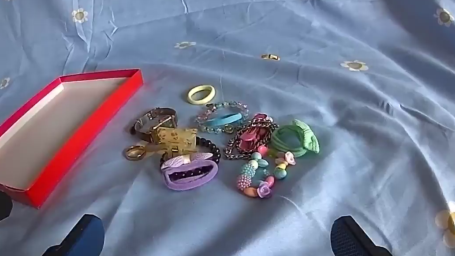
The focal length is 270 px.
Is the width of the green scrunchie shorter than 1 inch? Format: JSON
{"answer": false}
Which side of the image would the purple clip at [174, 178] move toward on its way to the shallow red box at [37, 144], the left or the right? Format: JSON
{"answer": "left"}
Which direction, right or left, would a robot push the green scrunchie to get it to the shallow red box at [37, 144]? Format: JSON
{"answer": "left"}
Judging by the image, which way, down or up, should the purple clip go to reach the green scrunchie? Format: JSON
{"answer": "up"}
